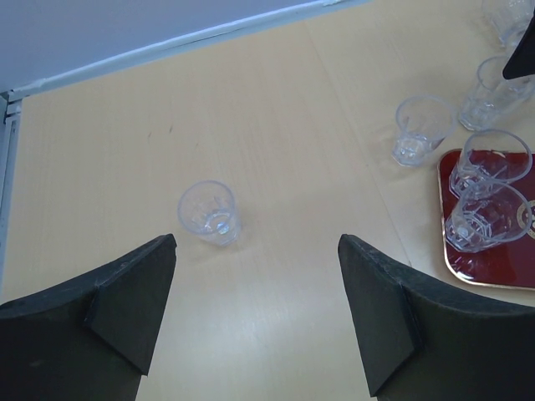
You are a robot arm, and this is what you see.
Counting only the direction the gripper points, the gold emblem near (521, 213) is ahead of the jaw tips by 13.6cm.
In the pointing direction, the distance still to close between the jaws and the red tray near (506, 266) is 8.6cm.
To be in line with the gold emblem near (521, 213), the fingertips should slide 28.5cm right.
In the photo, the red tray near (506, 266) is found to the right of the gripper.
